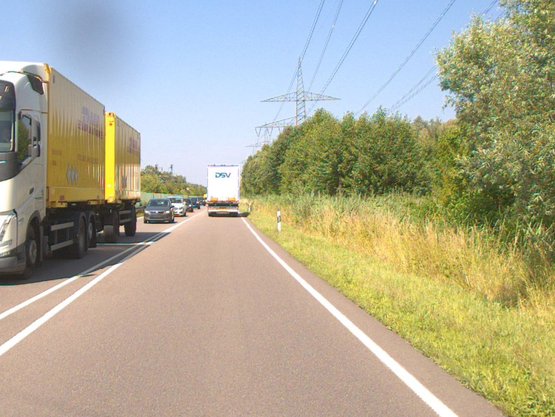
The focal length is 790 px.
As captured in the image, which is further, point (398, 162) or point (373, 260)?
point (398, 162)

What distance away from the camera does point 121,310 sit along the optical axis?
1083cm

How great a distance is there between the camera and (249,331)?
9.16 metres

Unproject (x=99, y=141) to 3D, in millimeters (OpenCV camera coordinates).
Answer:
(-4937, -1762, 21771)

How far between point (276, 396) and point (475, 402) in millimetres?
1523

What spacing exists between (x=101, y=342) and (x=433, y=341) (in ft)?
11.5

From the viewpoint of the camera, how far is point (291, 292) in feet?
43.3

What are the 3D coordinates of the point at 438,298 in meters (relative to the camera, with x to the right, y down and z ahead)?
(2.21, 1.17, 11.06)

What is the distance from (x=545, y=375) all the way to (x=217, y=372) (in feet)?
9.13

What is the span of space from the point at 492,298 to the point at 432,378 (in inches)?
196

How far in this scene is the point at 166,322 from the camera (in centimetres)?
982

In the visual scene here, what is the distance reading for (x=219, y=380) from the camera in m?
6.76

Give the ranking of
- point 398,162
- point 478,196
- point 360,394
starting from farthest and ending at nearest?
point 398,162
point 478,196
point 360,394

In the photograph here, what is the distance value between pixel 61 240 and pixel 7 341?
38.5ft

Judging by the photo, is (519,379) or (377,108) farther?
(377,108)

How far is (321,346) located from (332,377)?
1.44 metres

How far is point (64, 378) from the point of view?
21.7ft

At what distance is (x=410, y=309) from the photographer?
10.4 m

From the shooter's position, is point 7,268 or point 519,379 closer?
point 519,379

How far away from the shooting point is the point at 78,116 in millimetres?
18570

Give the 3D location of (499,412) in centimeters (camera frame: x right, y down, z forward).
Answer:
(160, 140, 586)

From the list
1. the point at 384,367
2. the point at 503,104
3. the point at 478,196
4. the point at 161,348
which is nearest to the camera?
the point at 384,367

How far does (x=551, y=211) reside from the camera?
10.3m
